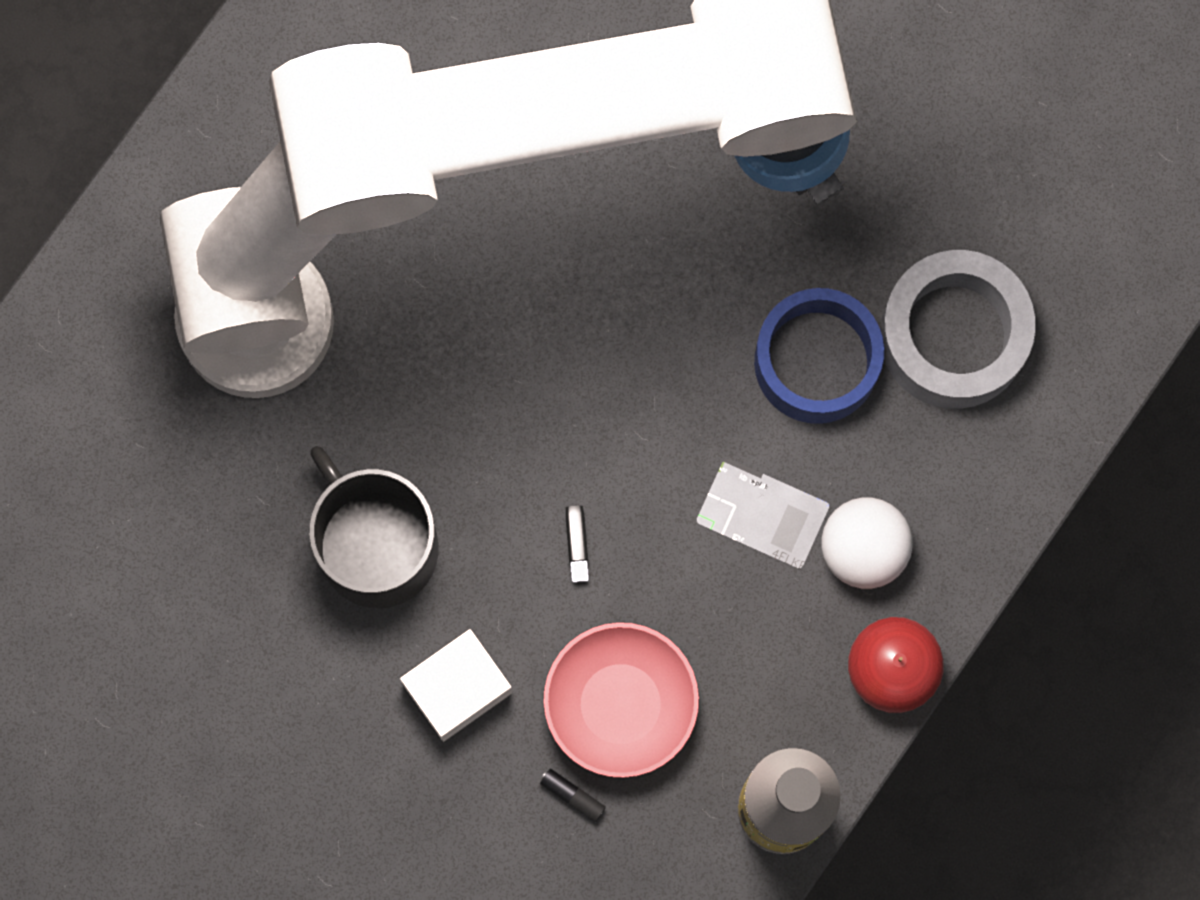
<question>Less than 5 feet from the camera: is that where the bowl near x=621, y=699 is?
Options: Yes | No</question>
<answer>No</answer>
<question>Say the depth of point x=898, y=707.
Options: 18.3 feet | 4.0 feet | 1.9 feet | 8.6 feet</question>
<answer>8.6 feet</answer>
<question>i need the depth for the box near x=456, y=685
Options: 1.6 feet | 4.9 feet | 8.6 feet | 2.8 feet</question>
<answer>8.6 feet</answer>
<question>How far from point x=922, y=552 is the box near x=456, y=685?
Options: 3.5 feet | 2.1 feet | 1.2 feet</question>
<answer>1.2 feet</answer>
